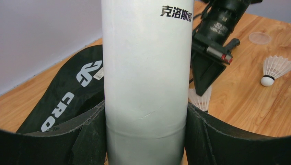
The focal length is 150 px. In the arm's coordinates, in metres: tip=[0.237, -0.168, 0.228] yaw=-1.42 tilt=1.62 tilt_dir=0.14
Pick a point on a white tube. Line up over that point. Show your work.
White tube: pixel (147, 68)
Spot straight below the gripper: (146, 101)
Error right in the image ≈ 0.011 m
Error up in the image ≈ -0.025 m, ignoring height (the point only appears above the landing spot because of the viewpoint)
Image right, in the arm's axes = (cos(yaw), sin(yaw)) = (cos(-1.42), sin(-1.42)) = (0.150, -0.989)
Image up, in the arm's axes = (-sin(yaw), cos(yaw)) = (0.989, 0.150)
Move = error right * image right + error up * image up = 0.011 * (0.150, -0.989) + (-0.025) * (0.989, 0.150) = (-0.023, -0.015) m
Target = tip + move = (0.237, -0.168) + (-0.023, -0.015) = (0.214, -0.183) m
Distance to move = sqrt((-0.023)^2 + (-0.015)^2) = 0.027 m
Lined up to begin with (within 0.02 m)? 0.027 >= 0.02, so no
